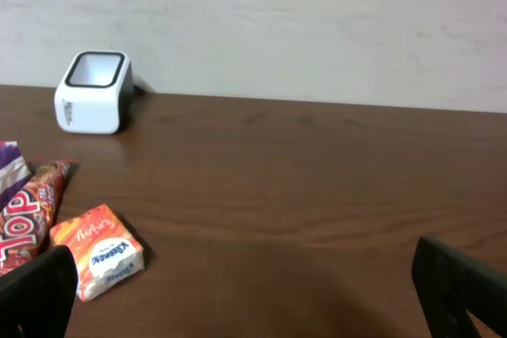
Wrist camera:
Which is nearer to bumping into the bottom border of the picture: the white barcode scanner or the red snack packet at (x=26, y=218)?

the red snack packet

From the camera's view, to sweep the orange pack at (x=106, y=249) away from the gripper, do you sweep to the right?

no

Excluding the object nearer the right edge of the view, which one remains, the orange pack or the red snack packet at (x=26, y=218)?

the red snack packet

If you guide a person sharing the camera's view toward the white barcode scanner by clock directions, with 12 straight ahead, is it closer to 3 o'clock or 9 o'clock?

9 o'clock

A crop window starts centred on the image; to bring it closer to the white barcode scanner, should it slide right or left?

left

